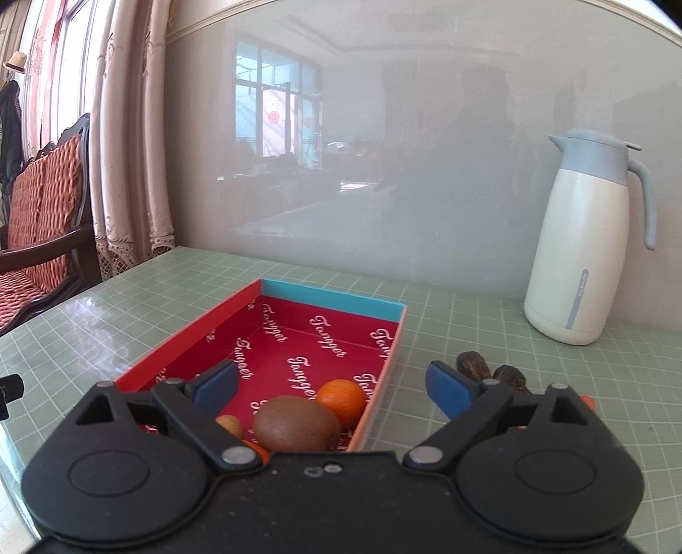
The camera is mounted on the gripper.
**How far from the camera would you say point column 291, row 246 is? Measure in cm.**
59.3 cm

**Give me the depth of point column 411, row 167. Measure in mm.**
455 mm

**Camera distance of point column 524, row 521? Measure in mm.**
34 mm

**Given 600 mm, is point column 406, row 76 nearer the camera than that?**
Yep

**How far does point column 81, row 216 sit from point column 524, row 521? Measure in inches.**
37.5 in

